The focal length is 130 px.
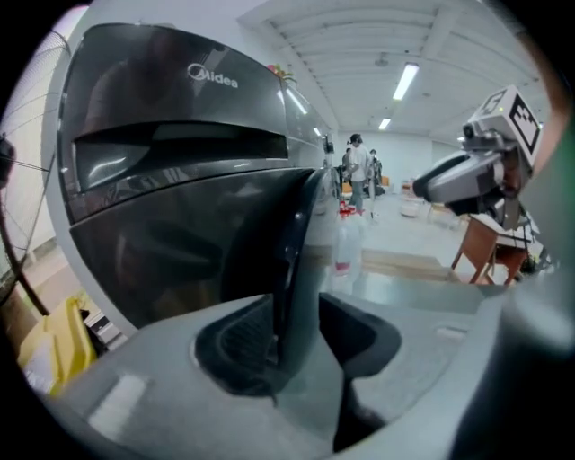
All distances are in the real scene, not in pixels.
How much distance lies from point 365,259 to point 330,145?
1.12 m

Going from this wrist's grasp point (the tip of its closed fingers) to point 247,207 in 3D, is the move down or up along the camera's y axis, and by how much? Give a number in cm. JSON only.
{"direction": "up", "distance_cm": 7.3}

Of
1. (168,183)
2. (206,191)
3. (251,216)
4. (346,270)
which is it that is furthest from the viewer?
(346,270)

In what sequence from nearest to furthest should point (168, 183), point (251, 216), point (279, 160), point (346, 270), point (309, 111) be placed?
point (168, 183) → point (251, 216) → point (279, 160) → point (309, 111) → point (346, 270)

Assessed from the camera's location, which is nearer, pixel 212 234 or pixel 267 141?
pixel 212 234

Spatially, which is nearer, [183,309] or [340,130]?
[183,309]

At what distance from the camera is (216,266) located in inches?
3.94

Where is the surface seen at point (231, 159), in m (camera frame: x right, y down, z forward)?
(-0.049, -0.056, 0.099)

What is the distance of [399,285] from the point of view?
790 millimetres

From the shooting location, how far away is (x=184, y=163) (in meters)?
0.07

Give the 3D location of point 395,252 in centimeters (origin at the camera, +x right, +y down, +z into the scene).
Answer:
(115.6, 26.6, 127.5)

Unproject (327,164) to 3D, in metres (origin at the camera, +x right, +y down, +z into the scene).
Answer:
(0.103, -0.180, 0.359)

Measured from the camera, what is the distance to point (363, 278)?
3.026ft

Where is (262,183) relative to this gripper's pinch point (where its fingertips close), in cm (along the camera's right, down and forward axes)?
(-3.7, -9.9, 2.3)

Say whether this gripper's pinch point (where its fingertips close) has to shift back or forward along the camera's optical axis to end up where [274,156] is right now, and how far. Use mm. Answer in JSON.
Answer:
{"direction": "forward", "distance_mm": 33}

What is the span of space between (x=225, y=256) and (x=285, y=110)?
186mm

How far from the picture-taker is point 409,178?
3684 millimetres

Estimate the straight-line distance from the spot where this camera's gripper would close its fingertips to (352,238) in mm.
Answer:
594

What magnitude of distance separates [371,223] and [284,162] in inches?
103.38

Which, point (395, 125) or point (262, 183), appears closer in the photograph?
point (262, 183)

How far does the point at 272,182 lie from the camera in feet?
0.48

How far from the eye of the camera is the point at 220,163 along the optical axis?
0.299 feet

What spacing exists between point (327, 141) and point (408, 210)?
3.31m

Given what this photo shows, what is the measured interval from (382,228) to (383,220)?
45.0 centimetres

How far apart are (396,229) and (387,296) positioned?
1745mm

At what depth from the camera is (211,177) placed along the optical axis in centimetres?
8.7

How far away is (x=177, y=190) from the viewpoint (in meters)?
0.07
